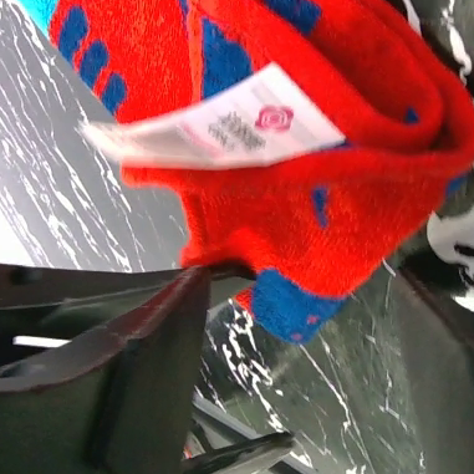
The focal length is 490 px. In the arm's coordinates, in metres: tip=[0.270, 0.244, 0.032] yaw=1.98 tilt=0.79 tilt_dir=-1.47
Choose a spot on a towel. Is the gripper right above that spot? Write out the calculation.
Towel: at (178, 4)
Going straight down, the gripper lands at: (300, 278)
Offset right in the picture ≈ -0.059 m
Offset up in the picture ≈ 0.068 m
Picture right, in the arm's axes = (cos(yaw), sin(yaw)) = (cos(1.98), sin(1.98)) = (-0.398, 0.917)
Picture up, in the arm's axes = (-sin(yaw), cos(yaw)) = (-0.917, -0.398)
Move = offset right × picture right + offset up × picture up = -0.059 × (-0.398, 0.917) + 0.068 × (-0.917, -0.398) = (-0.039, -0.081) m
New position = tip + move = (0.270, 0.244) + (-0.039, -0.081) = (0.231, 0.163) m
Length of the move = √((-0.039)² + (-0.081)²) = 0.090 m
Lined up (within 0.02 m)? 0.090 ≥ 0.02, so no
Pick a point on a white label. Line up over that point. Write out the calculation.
White label: at (260, 122)
Going straight down, the gripper lands at: (300, 278)
Offset right in the picture ≈ -0.002 m
Offset up in the picture ≈ 0.056 m
Picture right, in the arm's axes = (cos(yaw), sin(yaw)) = (cos(1.98), sin(1.98)) = (-0.398, 0.917)
Picture up, in the arm's axes = (-sin(yaw), cos(yaw)) = (-0.917, -0.398)
Move = offset right × picture right + offset up × picture up = -0.002 × (-0.398, 0.917) + 0.056 × (-0.917, -0.398) = (-0.051, -0.024) m
New position = tip + move = (0.270, 0.244) + (-0.051, -0.024) = (0.219, 0.220) m
Length of the move = √((-0.051)² + (-0.024)²) = 0.056 m
Already lined up (within 0.02 m)? 0.056 ≥ 0.02, so no
